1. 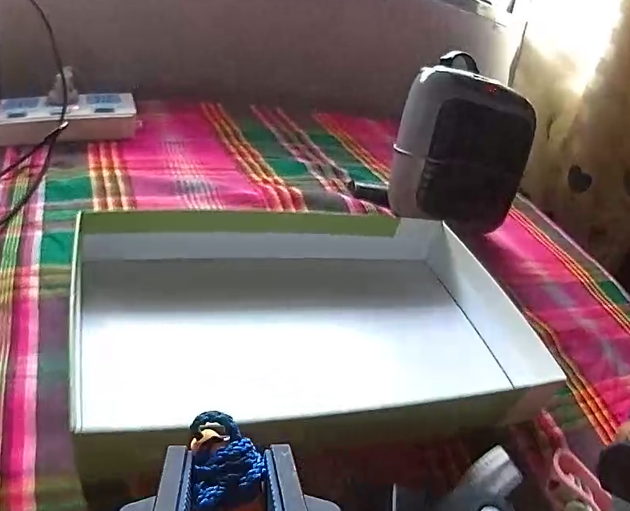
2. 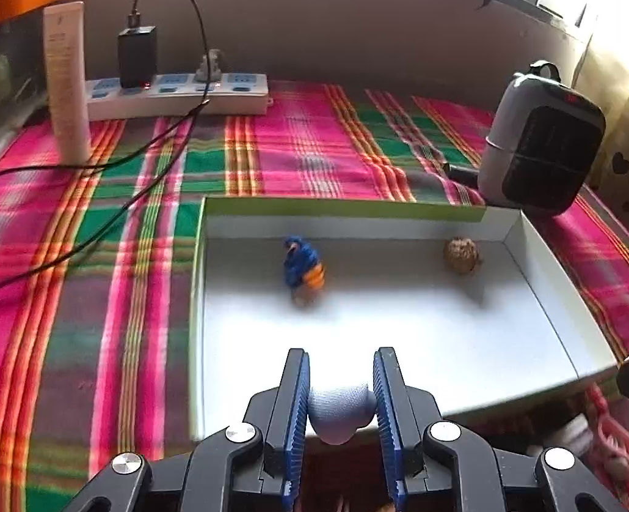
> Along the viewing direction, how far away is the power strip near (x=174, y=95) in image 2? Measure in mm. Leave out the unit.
355
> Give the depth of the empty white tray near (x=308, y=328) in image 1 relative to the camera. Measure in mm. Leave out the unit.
265
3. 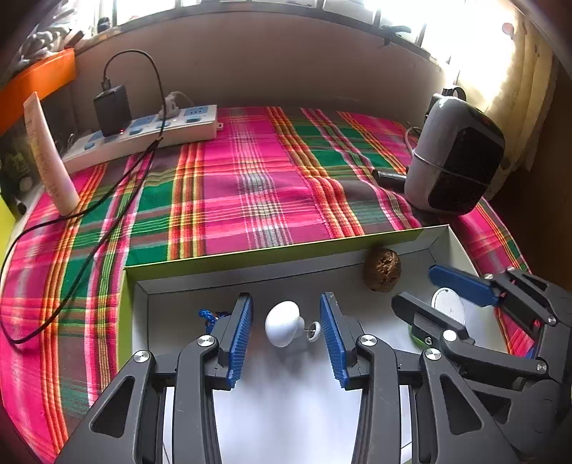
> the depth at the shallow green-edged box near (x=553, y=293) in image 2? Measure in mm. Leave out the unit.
231
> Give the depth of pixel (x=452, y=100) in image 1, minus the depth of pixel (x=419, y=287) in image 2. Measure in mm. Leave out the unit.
110
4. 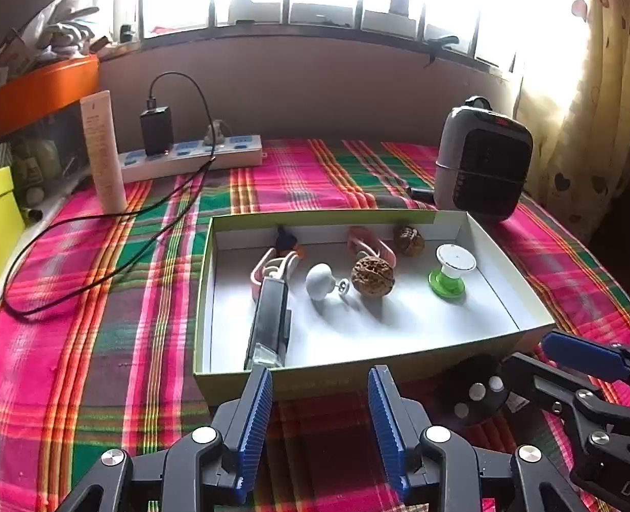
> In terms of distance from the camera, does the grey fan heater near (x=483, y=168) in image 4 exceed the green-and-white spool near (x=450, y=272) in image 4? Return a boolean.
true
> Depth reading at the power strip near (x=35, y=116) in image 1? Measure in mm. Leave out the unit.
382
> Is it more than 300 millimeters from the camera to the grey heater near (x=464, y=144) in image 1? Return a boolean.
true
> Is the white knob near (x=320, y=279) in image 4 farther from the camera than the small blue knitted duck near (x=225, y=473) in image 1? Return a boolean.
true
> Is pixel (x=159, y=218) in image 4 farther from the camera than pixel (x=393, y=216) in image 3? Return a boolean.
true
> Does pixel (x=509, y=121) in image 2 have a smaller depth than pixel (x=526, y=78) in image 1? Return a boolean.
true
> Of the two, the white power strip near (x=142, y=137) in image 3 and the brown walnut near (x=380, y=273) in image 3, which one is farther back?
white power strip
